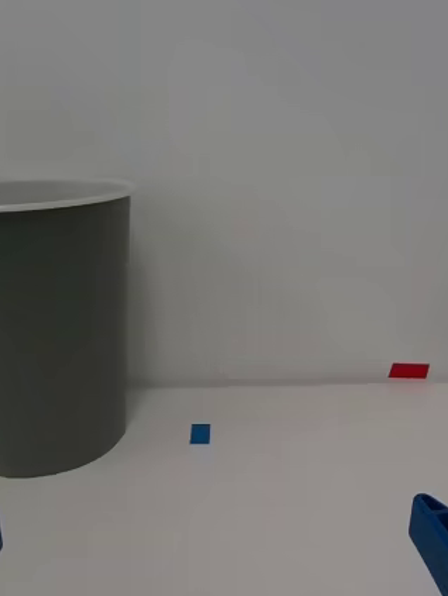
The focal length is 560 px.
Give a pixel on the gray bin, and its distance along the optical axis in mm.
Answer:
(19, 320), 406 mm

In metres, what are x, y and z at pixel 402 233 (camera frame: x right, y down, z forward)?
(0.185, -0.066, 0.593)

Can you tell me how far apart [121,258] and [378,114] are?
0.286 meters

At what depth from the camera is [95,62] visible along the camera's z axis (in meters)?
0.528

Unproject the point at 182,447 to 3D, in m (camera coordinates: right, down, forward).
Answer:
(-0.039, 0.139, 0.503)

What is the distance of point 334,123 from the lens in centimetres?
55.5

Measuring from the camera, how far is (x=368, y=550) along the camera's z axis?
14.79 inches

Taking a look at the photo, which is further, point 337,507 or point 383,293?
point 383,293

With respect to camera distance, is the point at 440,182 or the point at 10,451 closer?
the point at 10,451

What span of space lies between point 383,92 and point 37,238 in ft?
1.169

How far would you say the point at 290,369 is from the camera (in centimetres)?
63.6

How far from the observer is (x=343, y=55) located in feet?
1.759

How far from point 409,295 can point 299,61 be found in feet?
0.865

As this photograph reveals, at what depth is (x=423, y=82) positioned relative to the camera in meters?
0.547

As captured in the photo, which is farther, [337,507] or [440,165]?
[440,165]

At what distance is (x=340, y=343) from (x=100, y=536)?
0.350m

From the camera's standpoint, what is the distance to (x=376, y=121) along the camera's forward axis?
556mm

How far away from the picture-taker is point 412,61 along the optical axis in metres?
0.541
